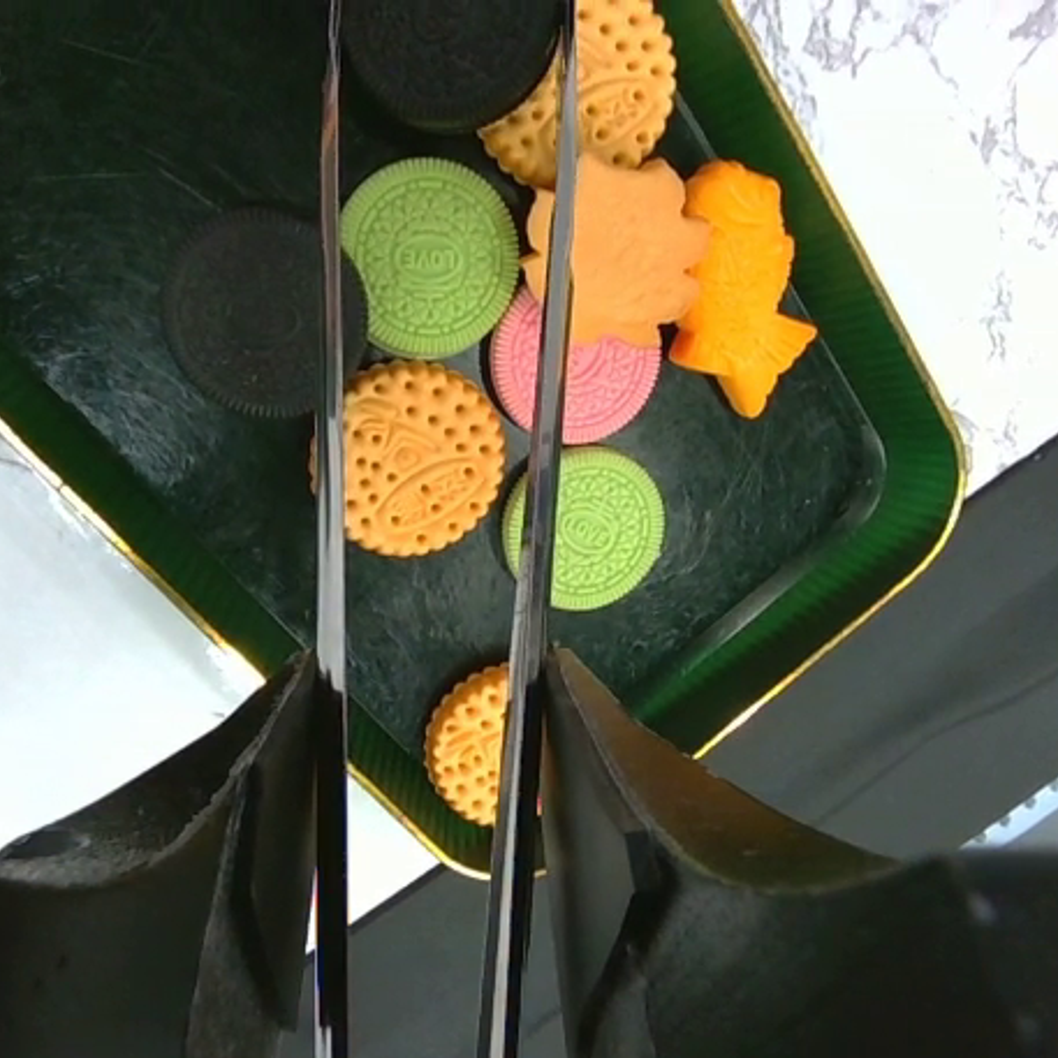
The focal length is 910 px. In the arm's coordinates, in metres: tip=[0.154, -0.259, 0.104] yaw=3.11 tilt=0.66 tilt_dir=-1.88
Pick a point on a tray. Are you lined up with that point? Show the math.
Tray: pixel (17, 248)
Going straight down, the gripper lands at: (364, 555)
Offset right in the image ≈ -0.074 m
Offset up in the image ≈ 0.074 m
Image right, in the arm's axes = (cos(yaw), sin(yaw)) = (cos(3.11), sin(3.11)) = (-1.000, 0.032)
Image up, in the arm's axes = (-sin(yaw), cos(yaw)) = (-0.032, -1.000)
Move = offset right · image right + offset up · image up = -0.074 · (-1.000, 0.032) + 0.074 · (-0.032, -1.000) = (0.072, -0.076) m
Target = tip + move = (0.154, -0.259) + (0.072, -0.076) = (0.226, -0.335) m
Length of the move = √(0.072² + (-0.076)²) = 0.105 m
Lined up (within 0.02 m)? 0.105 ≥ 0.02, so no
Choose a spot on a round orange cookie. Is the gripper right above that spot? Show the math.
Round orange cookie: pixel (422, 434)
Going straight down, the gripper lands at: (364, 555)
Offset right in the image ≈ 0.014 m
Offset up in the image ≈ 0.030 m
Image right, in the arm's axes = (cos(yaw), sin(yaw)) = (cos(3.11), sin(3.11)) = (-1.000, 0.032)
Image up, in the arm's axes = (-sin(yaw), cos(yaw)) = (-0.032, -1.000)
Move = offset right · image right + offset up · image up = 0.014 · (-1.000, 0.032) + 0.030 · (-0.032, -1.000) = (-0.015, -0.030) m
Target = tip + move = (0.154, -0.259) + (-0.015, -0.030) = (0.139, -0.289) m
Length of the move = √((-0.015)² + (-0.030)²) = 0.034 m
Lined up (within 0.02 m)? 0.034 ≥ 0.02, so no
